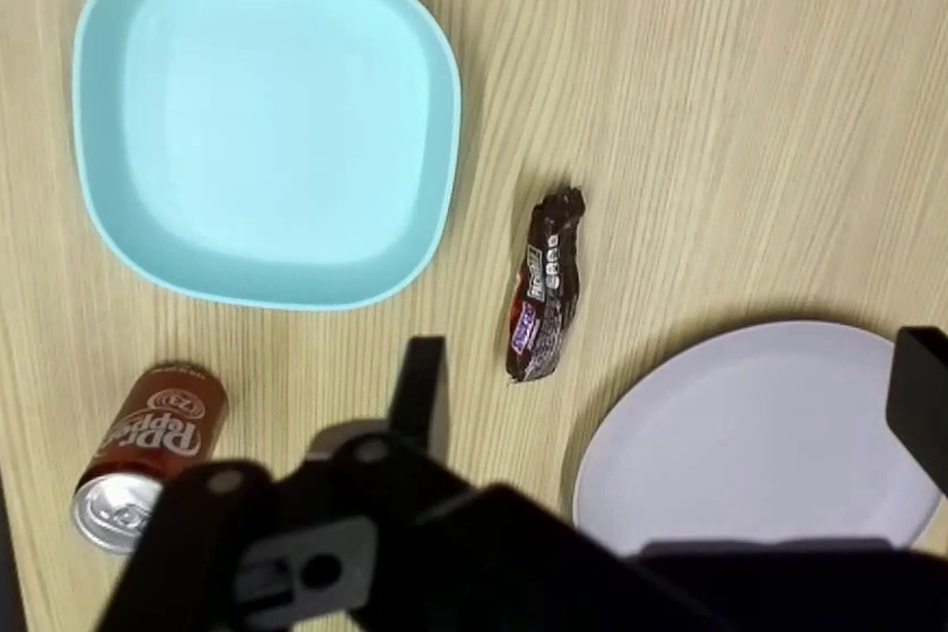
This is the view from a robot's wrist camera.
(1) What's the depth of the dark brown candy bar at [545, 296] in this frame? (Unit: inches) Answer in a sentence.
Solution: Along the camera's viewing axis, the dark brown candy bar at [545, 296] is 18.6 inches out.
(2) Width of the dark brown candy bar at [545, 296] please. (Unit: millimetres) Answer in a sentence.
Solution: Measured across, the dark brown candy bar at [545, 296] comes to 36 millimetres.
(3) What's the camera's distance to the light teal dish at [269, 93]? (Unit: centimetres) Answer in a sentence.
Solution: Along the camera's viewing axis, the light teal dish at [269, 93] is 43.3 centimetres out.
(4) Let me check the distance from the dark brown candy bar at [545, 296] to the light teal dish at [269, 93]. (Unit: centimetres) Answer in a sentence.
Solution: The dark brown candy bar at [545, 296] and the light teal dish at [269, 93] sit about 18.6 centimetres from each other.
